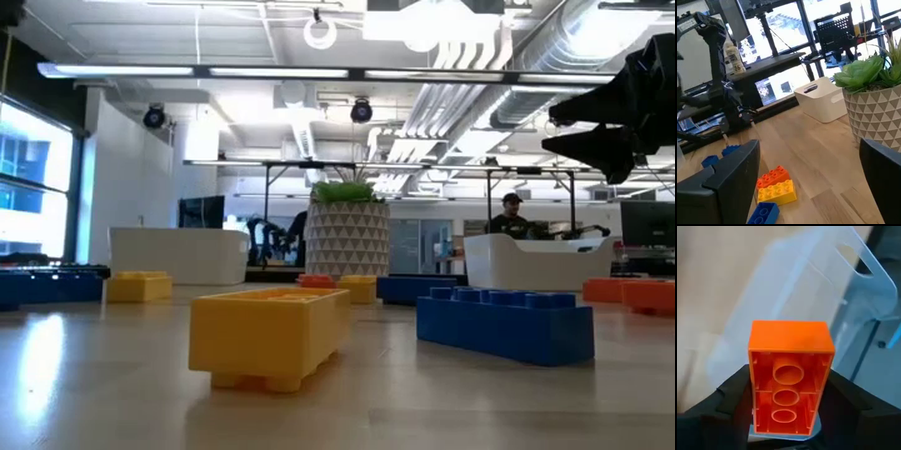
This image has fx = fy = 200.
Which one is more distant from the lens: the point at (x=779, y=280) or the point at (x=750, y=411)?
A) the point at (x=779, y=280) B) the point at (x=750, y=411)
A
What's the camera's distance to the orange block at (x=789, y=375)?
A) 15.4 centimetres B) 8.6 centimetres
B
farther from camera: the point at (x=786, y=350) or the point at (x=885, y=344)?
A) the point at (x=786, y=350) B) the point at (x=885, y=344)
B
